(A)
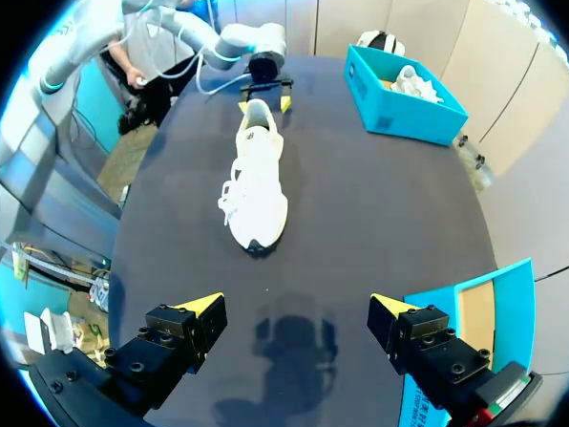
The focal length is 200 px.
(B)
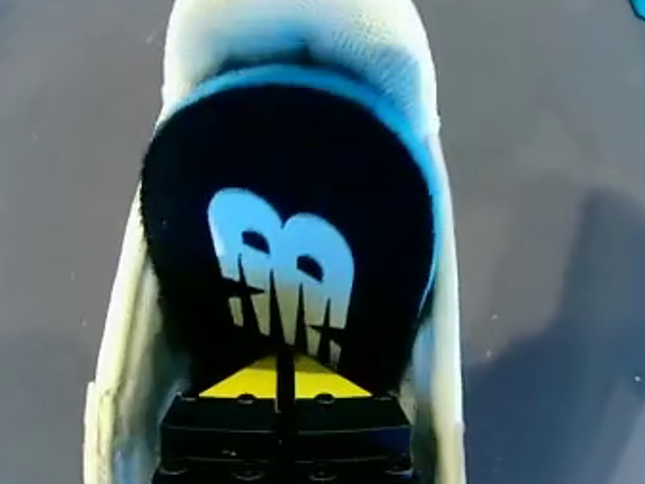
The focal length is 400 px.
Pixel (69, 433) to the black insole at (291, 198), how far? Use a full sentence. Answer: The distance of pixel (69, 433) from the black insole at (291, 198) is about 171 mm.
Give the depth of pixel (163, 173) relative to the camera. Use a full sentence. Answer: Measured from the camera, pixel (163, 173) is 67 mm away.
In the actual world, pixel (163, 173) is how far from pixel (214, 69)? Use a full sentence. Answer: distance from pixel (163, 173) to pixel (214, 69) is roughly 21 mm
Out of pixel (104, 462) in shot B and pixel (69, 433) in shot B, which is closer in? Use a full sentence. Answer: In the comparison between pixel (104, 462) in shot B and pixel (69, 433) in shot B, the closer to the camera is pixel (104, 462) in shot B.
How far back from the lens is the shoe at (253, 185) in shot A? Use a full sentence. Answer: The distance from the camera to the shoe at (253, 185) in shot A is 313 mm.
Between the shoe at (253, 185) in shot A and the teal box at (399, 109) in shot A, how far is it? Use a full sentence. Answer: The teal box at (399, 109) in shot A and the shoe at (253, 185) in shot A are 394 mm apart.
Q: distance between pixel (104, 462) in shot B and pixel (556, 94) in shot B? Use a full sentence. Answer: The estimated distance from pixel (556, 94) in shot B to pixel (104, 462) in shot B is 236 mm.
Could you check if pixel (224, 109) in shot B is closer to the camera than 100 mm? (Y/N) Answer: Y
